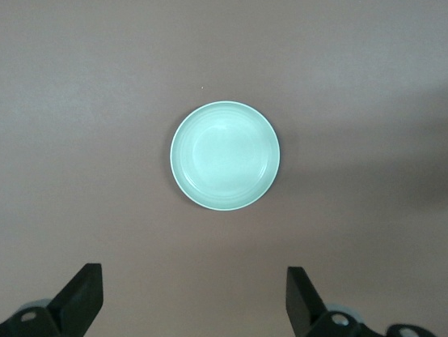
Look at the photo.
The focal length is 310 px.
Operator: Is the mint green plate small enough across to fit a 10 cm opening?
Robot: no
